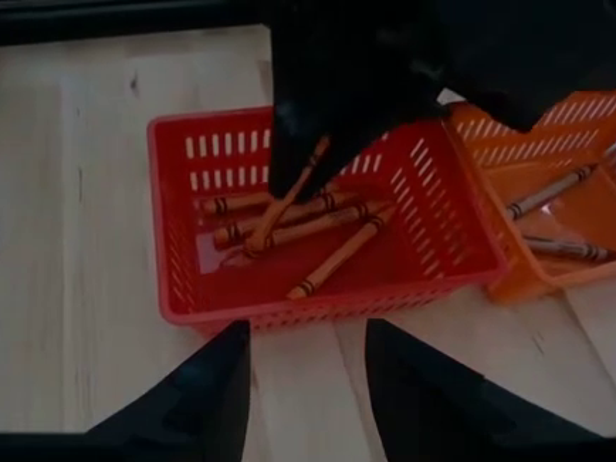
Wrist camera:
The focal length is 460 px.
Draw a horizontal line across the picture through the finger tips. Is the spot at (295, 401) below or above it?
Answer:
below
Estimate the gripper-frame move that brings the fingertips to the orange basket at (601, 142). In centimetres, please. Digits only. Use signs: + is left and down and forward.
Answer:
(-21, -2, 21)
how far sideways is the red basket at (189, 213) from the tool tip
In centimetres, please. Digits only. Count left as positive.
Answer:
5
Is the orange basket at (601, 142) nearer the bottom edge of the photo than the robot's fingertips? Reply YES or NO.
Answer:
NO
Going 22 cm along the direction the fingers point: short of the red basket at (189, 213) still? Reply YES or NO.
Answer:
NO
